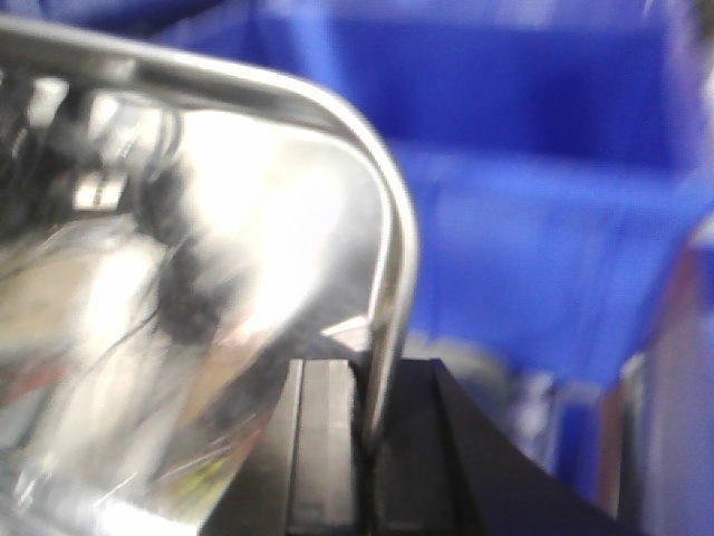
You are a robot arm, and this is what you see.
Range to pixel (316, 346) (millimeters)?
About 141 mm

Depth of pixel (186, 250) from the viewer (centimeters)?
About 17.3 cm

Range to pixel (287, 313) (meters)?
About 0.151 m

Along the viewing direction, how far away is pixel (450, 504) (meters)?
About 0.082 m

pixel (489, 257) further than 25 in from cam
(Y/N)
N

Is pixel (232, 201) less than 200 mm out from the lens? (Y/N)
Y

